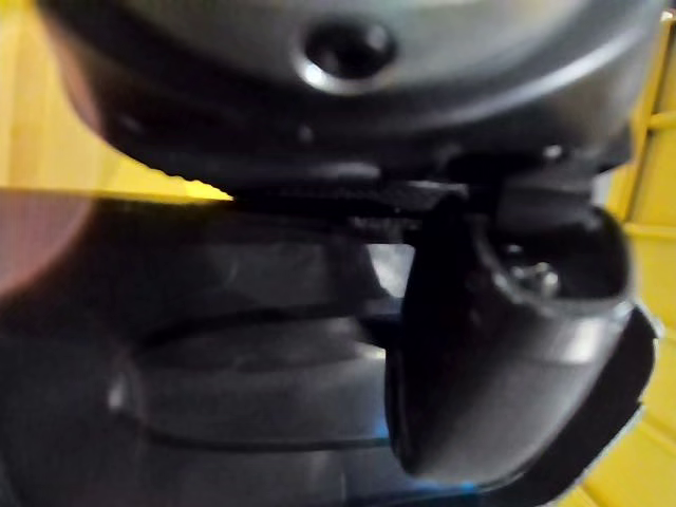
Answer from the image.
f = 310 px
pixel x=75, y=296 distance from viewpoint: 80 millimetres.
depth of pixel x=30, y=390: 78 millimetres.
pixel x=139, y=208 camera range: 80 millimetres.
farther object (pixel x=249, y=112 | pixel x=181, y=254): Pixel x=181, y=254.
